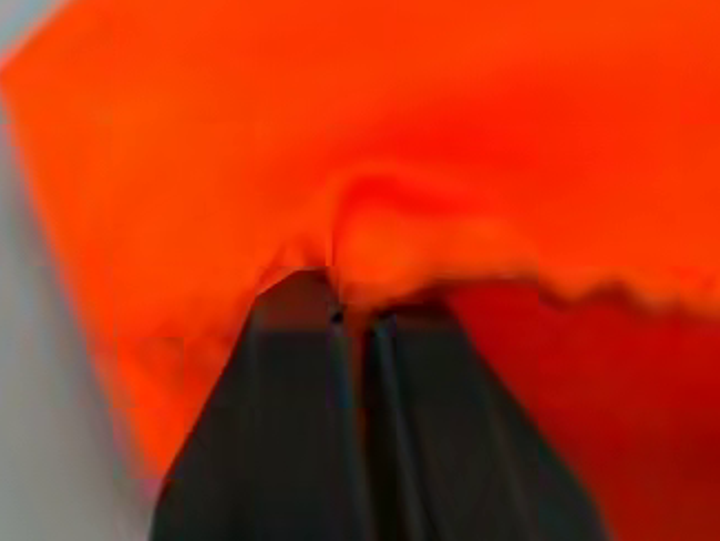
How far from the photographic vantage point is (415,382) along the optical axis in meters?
0.07

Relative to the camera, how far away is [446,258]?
8.6 centimetres

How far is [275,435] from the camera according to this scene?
64 millimetres

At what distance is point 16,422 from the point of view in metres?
0.17

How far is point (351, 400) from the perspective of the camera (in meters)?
0.07

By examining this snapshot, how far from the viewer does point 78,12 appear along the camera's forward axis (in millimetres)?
196
